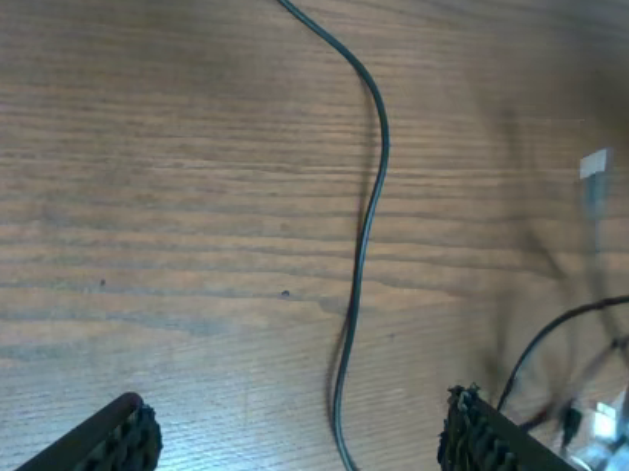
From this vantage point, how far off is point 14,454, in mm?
It's about 236 mm away.

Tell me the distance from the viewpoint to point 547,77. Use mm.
Around 386 mm.

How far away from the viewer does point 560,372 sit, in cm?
It's 37.3 cm away.

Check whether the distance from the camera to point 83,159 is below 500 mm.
yes

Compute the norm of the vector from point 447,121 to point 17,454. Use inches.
I get 12.7 in.

